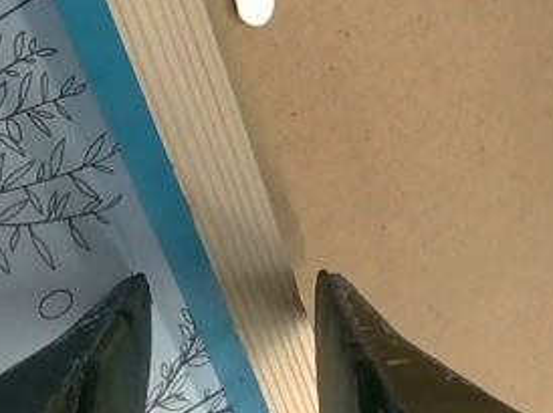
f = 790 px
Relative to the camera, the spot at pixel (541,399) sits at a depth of 246 millimetres.
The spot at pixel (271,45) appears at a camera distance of 139 millimetres.
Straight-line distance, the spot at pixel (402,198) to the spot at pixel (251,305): 47 millimetres.
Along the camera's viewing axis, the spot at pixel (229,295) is 143 millimetres out.
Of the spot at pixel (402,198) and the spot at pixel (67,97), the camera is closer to the spot at pixel (67,97).
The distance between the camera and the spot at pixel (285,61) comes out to 143 millimetres.
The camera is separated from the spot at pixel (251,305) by 147 millimetres.
